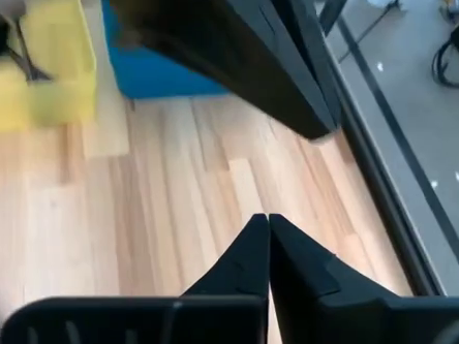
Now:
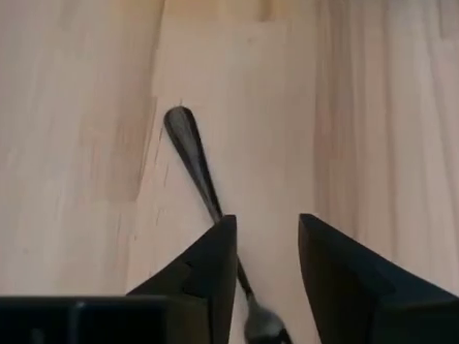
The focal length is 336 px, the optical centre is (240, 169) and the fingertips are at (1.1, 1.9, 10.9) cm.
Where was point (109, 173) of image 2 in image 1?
out of view
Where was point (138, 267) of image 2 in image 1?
out of view
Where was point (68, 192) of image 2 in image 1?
out of view
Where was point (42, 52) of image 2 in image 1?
out of view
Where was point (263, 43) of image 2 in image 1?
[65, 205]
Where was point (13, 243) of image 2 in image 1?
out of view
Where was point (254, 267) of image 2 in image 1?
out of view
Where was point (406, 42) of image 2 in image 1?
[181, 178]
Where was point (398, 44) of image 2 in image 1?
[176, 182]
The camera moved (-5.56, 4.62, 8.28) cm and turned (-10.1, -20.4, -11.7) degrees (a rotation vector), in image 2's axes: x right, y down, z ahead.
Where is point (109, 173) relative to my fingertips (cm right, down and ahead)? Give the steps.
In image 1: out of view, so can't triangulate
Depth ≈ 21.6 cm
Right of the camera = (x − centre x) × depth / focal length = (109 − 240) × 21.6 / 336 = -8.4 cm
Down from the camera = (y − centre y) × depth / focal length = (173 − 169) × 21.6 / 336 = 0.3 cm
From the fingertips = (right, down, depth) − fingertips = (-8.4, 0.3, 21.6) − (1.1, 1.9, 10.9) = (-9.5, -1.6, 10.7) cm
Between the fingers? no
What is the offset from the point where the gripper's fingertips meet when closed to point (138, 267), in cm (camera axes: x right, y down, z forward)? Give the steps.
In image 1: out of view, so can't triangulate
Depth ≈ 20.1 cm
Right of the camera = (x − centre x) × depth / focal length = (138 − 240) × 20.1 / 336 = -6.1 cm
Down from the camera = (y − centre y) × depth / focal length = (267 − 169) × 20.1 / 336 = 5.9 cm
From the fingertips = (right, down, depth) − fingertips = (-6.1, 5.9, 20.1) − (1.1, 1.9, 10.9) = (-7.2, 4.0, 9.2) cm
Between the fingers? no
